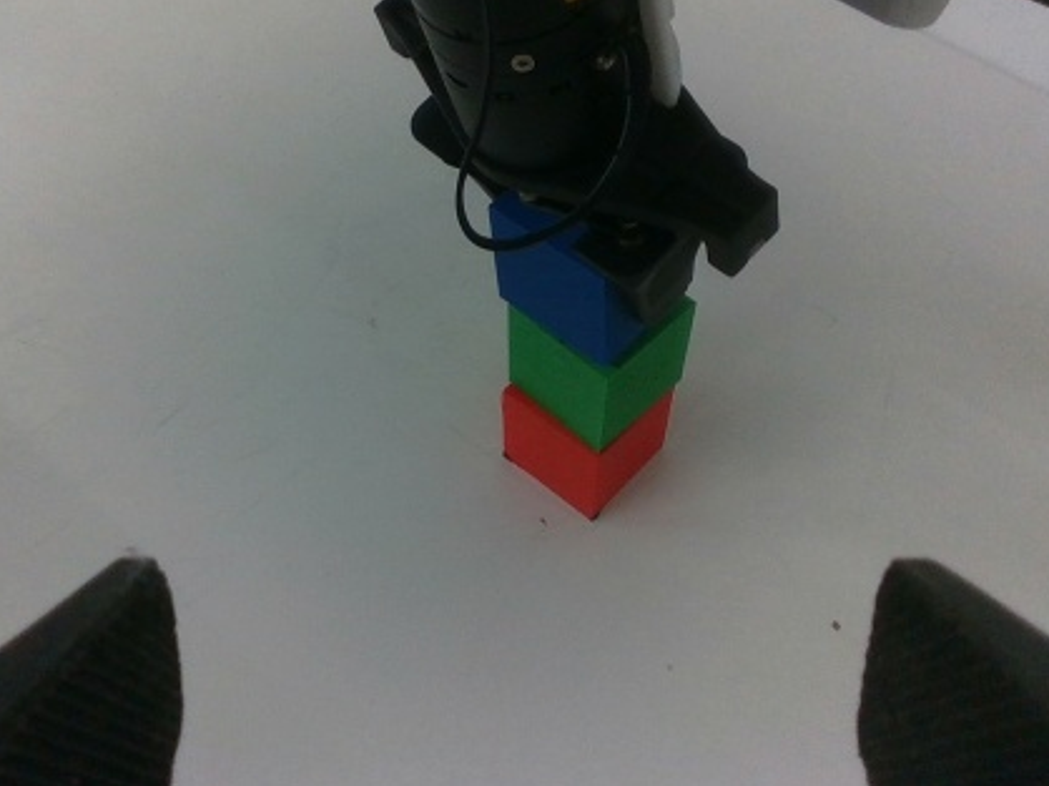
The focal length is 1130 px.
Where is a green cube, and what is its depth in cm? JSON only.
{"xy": [596, 395], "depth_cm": 40.9}
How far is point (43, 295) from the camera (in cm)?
55.8
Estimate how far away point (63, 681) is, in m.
0.091
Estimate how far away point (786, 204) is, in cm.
58.1
